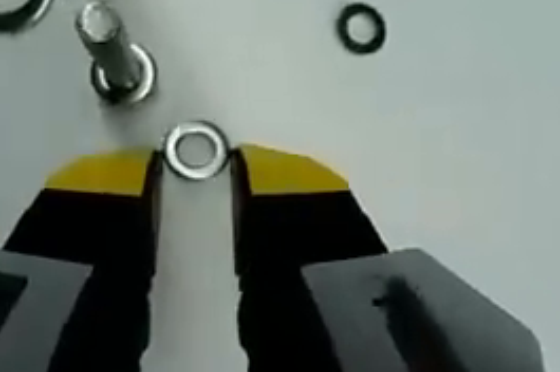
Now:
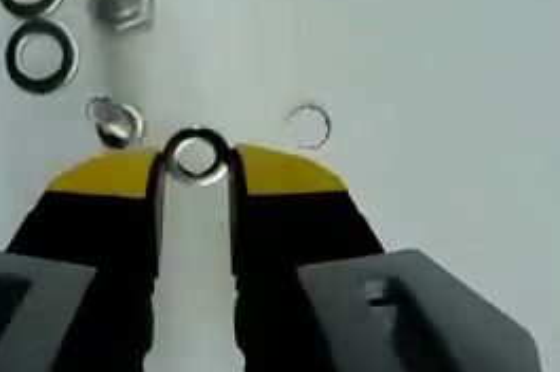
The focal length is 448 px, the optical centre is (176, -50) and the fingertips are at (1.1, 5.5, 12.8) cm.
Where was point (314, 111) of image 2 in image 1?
[363, 11]
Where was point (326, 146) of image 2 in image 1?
[382, 52]
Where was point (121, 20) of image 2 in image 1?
out of view
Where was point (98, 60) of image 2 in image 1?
out of view
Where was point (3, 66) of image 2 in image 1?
out of view
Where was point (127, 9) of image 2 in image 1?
out of view
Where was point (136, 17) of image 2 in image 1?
out of view
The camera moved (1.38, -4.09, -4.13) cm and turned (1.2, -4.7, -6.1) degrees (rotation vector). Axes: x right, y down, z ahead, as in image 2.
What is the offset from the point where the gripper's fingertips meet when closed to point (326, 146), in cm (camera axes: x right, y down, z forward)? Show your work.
Same point in image 1: (382, 52)
Lens distortion: significant, but it mostly cancels in the depth
Corrected for the turn = (382, 52) rotated by (-1.2, 4.7, 6.1) degrees = (416, 91)
Parallax in x = 416 - 326 = 90 px
Pixels from centre = 416 - 176 = 240 px
Depth = (focal length * move right - pixels from centre * move ahead) / parallax = (448 * 1.38 - 240 * (-4.13)) / 90 = (618.24 - (-991.2)) / 90 = 1609.44 / 90 = 17.9 cm
Right of the camera ≈ 6.7 cm
Down from the camera ≈ 8.8 cm
From the fingertips = (right, down, depth) - fingertips = (6.7, 8.8, 17.9) - (1.1, 5.5, 12.8) = (5.6, 3.3, 5.1) cm
Would the fingertips close on that exact spot? no
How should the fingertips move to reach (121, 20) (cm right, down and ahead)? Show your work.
Same point in image 1: out of view, so can't triangulate
Depth ≈ 20.1 cm
Right of the camera = (x - centre x) * depth / focal length = (121 - 176) * 20.1 / 448 = -2.5 cm
Down from the camera = (y - centre y) * depth / focal length = (20 - (-50)) * 20.1 / 448 = 3.1 cm
From the fingertips = (right, down, depth) - fingertips = (-2.5, 3.1, 20.1) - (1.1, 5.5, 12.8) = (-3.6, -2.4, 7.3) cm
Would the fingertips close on that exact spot? no
